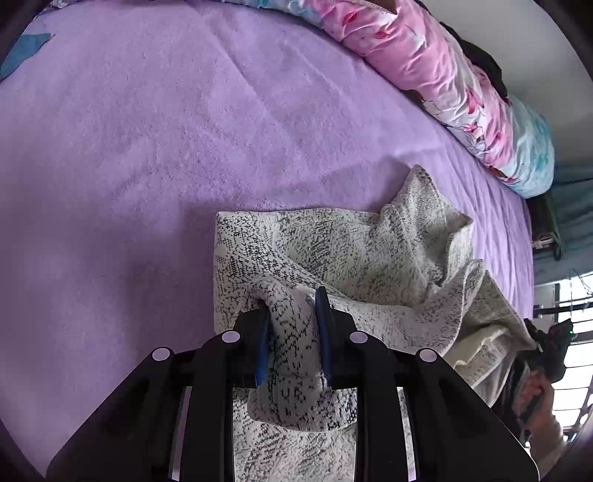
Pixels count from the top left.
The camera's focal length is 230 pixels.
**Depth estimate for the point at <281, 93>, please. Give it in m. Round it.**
Approximately 0.25 metres.

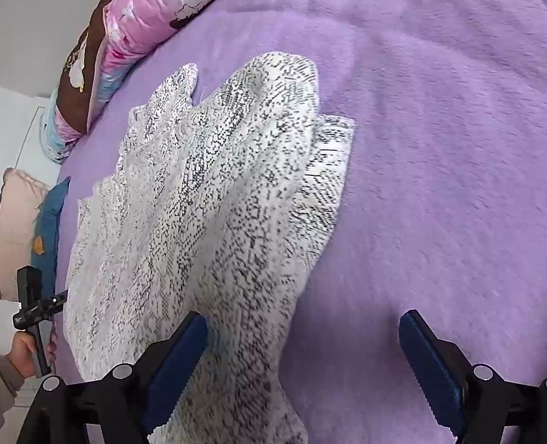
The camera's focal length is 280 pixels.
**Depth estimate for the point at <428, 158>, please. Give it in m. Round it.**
Approximately 0.12 metres.

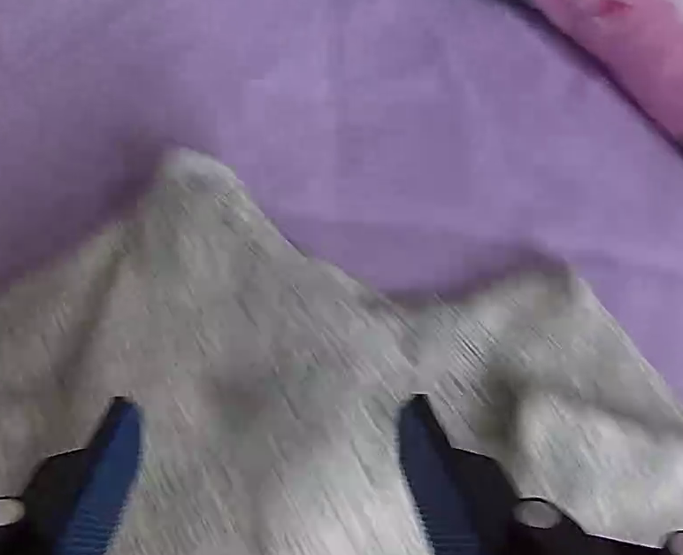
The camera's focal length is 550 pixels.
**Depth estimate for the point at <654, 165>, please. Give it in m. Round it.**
Approximately 0.41 metres.

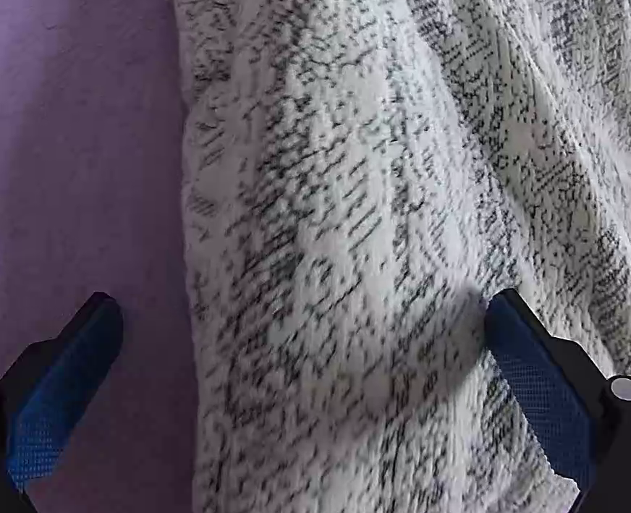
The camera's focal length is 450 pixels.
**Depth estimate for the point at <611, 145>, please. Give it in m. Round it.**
Approximately 0.22 metres.

